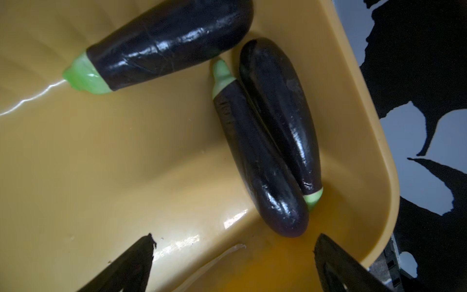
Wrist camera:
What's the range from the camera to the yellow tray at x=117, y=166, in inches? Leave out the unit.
5.7
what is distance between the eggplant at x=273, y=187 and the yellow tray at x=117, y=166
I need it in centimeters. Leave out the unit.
13.5
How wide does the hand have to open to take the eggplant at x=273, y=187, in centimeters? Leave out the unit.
3.5
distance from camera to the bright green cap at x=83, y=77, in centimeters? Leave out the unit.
11.6
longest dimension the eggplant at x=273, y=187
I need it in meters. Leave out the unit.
0.157
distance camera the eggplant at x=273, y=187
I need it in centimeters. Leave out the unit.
13.1
